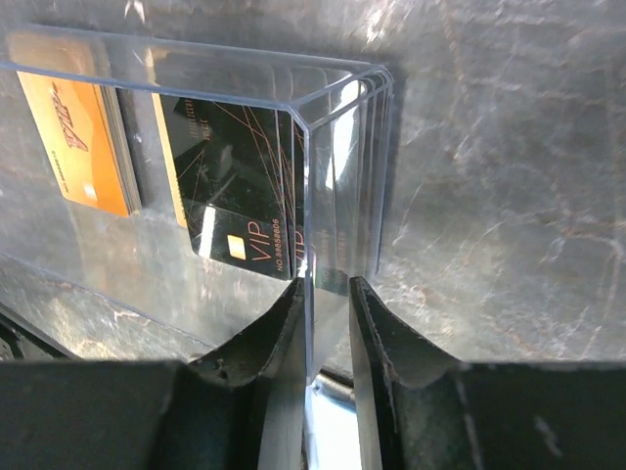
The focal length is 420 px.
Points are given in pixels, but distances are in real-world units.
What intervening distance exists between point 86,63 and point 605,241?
212 millimetres

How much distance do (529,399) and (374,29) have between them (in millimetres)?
132

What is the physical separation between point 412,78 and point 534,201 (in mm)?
58

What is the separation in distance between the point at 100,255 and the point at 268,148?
0.195m

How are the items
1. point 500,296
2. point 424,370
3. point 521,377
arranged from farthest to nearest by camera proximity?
point 500,296, point 424,370, point 521,377

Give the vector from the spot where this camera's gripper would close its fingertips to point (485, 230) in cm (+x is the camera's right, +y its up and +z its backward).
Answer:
(5.7, 1.9, -0.1)

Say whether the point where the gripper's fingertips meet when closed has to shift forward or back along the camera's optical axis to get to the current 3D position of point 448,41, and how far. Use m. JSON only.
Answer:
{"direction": "back", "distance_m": 0.022}

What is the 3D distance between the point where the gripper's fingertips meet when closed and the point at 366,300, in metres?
0.035

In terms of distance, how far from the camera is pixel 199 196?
181 mm

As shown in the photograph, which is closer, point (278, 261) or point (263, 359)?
point (263, 359)

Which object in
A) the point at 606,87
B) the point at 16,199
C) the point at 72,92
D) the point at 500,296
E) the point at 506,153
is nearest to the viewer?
the point at 606,87

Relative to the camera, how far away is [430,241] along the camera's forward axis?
16.4cm

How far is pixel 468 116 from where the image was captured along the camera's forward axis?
135mm

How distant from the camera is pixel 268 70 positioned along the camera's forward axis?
152mm

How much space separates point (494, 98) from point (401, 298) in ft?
0.299

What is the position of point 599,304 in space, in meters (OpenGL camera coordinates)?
(0.101, -0.024, -0.143)

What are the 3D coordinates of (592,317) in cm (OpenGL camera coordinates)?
(10.1, -3.0, -14.6)

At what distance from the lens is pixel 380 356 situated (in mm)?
78

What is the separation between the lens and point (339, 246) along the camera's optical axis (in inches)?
6.47

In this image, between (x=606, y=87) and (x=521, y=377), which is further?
(x=606, y=87)

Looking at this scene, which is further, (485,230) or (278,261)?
(278,261)

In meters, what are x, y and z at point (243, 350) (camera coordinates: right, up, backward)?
(-0.014, -0.023, -0.083)

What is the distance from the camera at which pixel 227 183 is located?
6.71 inches

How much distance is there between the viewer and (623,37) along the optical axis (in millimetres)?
107

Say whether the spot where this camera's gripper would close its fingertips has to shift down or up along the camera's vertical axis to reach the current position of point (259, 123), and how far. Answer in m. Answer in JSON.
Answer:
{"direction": "up", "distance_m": 0.057}

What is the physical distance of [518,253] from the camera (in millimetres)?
148

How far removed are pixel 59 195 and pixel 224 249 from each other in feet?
0.521
